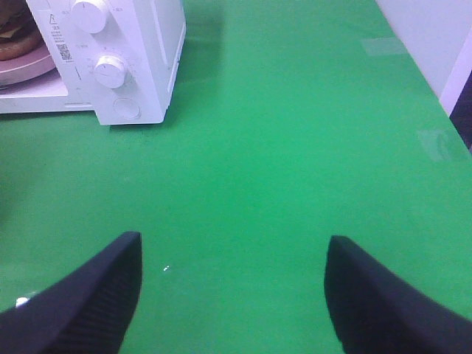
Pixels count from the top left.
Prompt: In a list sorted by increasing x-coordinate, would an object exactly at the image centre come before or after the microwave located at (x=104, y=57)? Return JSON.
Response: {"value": "after"}

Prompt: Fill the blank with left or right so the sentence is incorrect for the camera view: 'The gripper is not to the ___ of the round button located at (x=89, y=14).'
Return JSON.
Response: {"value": "right"}

